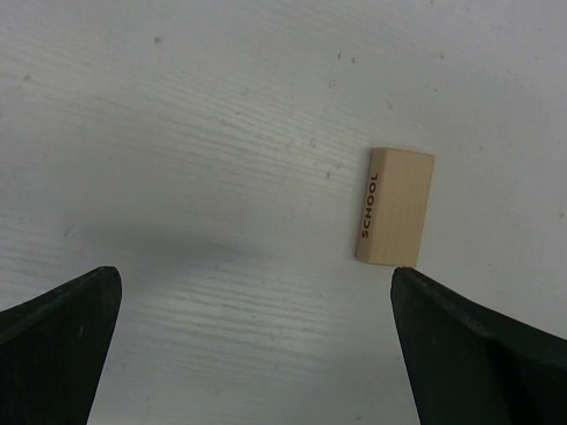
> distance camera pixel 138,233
I'd say 20.3cm.
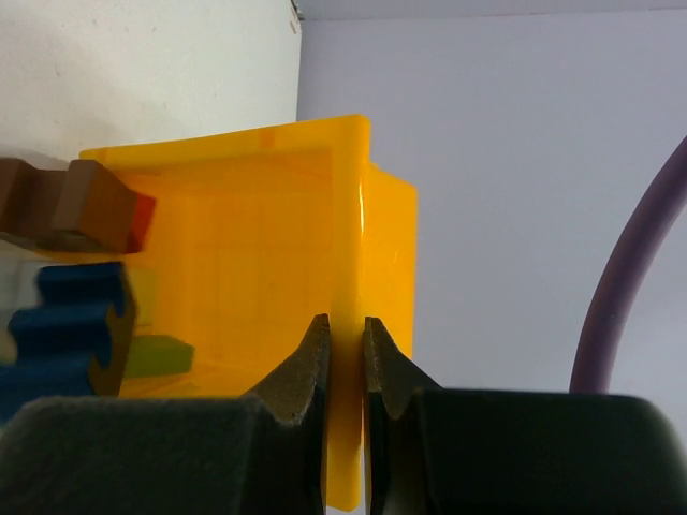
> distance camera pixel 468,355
I'd say 61.0cm.
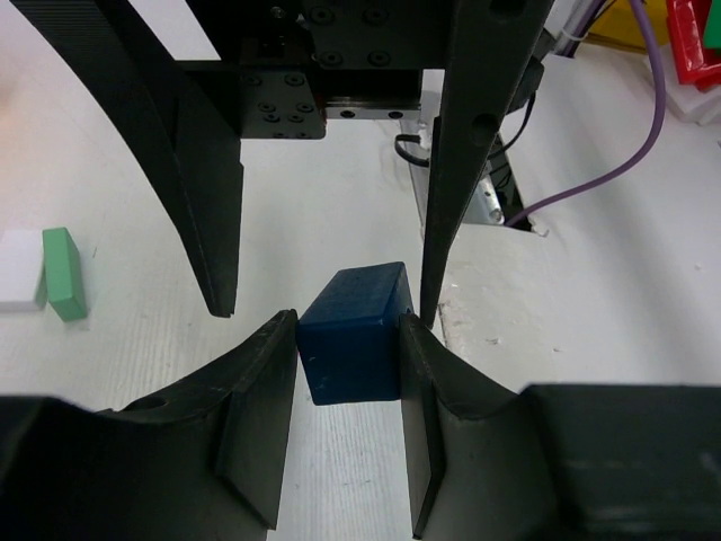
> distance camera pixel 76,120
I'd say 39.8cm.
